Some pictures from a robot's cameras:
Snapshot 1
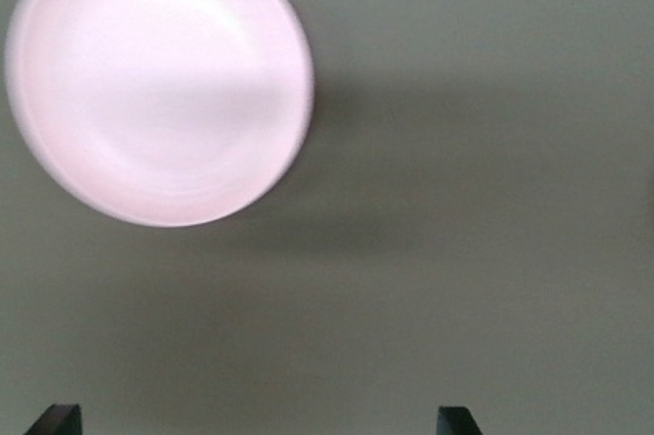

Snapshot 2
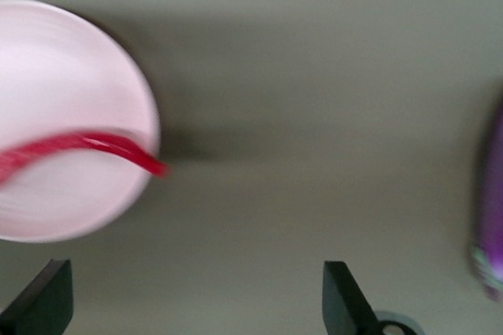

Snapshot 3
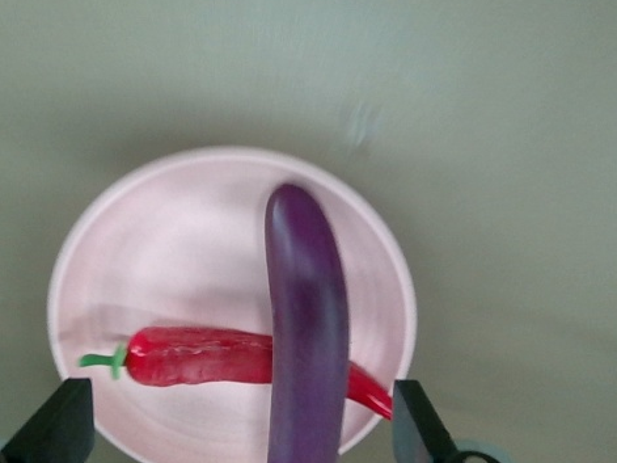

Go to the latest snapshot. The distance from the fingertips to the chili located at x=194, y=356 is 13.6 centimetres.
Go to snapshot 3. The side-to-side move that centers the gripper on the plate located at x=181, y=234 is 4.3 centimetres left.
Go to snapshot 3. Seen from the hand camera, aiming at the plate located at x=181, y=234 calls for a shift up.
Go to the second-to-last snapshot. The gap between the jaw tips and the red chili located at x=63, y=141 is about 21.7 centimetres.
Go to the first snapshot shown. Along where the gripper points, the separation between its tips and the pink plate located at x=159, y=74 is 26.7 centimetres.
